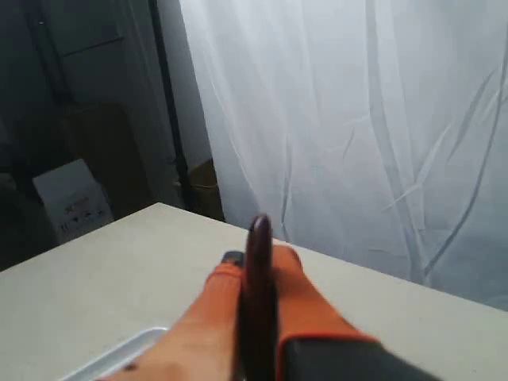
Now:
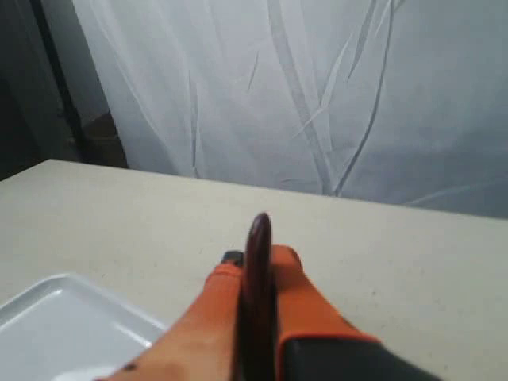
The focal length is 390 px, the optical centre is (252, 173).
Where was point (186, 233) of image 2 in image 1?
hidden
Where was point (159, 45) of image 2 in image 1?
[262, 111]
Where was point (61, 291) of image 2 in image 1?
hidden
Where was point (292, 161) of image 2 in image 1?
[381, 232]
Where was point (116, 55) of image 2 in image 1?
[224, 117]
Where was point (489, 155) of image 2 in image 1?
out of view
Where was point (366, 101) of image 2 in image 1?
[465, 185]
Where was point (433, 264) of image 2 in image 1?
out of view
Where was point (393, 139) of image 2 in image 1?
[494, 227]
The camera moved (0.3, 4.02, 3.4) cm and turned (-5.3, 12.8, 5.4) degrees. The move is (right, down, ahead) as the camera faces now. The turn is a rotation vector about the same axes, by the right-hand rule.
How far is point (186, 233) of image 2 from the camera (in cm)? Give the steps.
Match in image 1: hidden, so can't triangulate
Estimated depth ≈ 43.9 cm
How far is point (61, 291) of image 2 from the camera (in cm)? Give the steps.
Match in image 1: hidden, so can't triangulate
Estimated depth ≈ 37.9 cm
